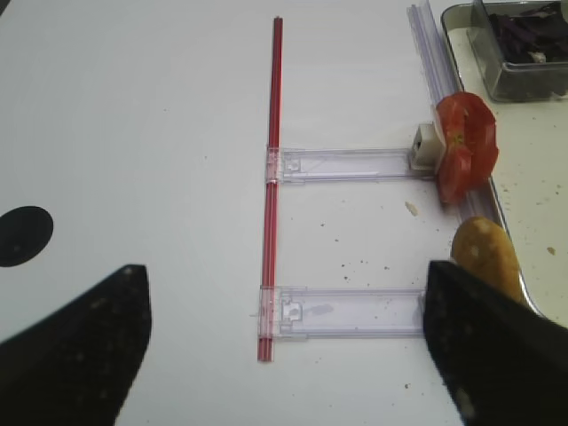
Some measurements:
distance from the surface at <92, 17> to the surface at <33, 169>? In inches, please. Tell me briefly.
Just about 9.4 in.
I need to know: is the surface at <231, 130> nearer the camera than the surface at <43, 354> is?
no
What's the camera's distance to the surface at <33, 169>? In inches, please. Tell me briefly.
Approximately 16.7 in.
